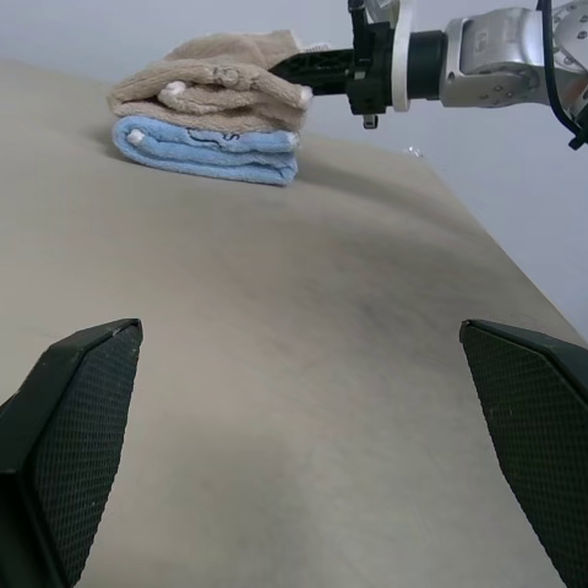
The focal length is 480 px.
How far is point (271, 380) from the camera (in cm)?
19.0
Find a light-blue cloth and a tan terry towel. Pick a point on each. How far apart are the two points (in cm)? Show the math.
Light-blue cloth: pixel (260, 158), depth ~ 37.6 cm
Tan terry towel: pixel (214, 85), depth ~ 36.5 cm
Gap in the image plane ~ 6.4 cm
Depth gap = 37.6 - 36.5 = 1.1 cm
Straight-line distance = sqrt(gap in the image plane**2 + depth gap**2) = sqrt(6.4**2 + 1.1**2) = 6.5 cm
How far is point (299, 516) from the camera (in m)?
0.14
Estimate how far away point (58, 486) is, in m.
0.07
